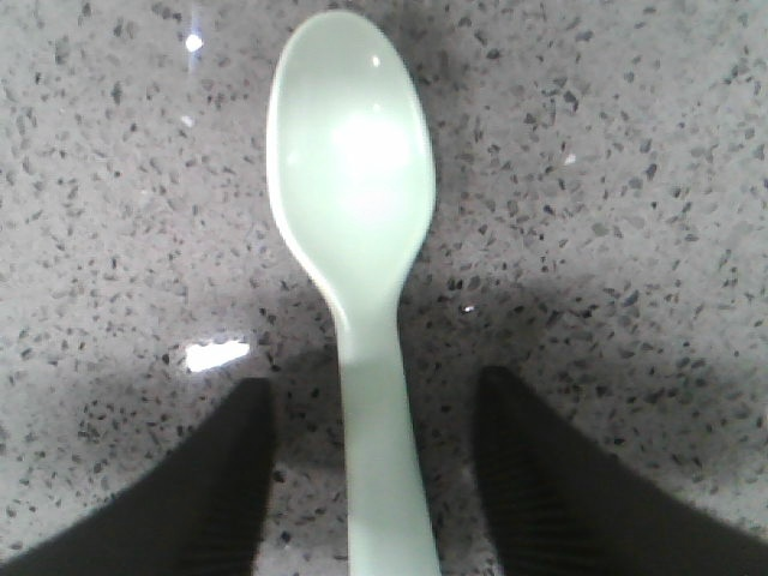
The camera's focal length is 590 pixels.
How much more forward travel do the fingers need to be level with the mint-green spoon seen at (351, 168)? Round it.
1 centimeter
